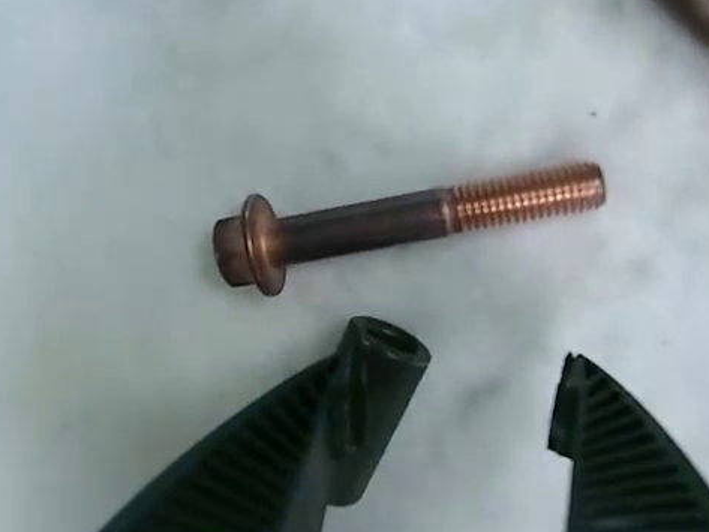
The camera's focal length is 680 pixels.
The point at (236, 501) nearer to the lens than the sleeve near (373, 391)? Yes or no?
Yes
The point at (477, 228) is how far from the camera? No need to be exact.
Approximately 129 mm
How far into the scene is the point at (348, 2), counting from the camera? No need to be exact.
Approximately 138 mm
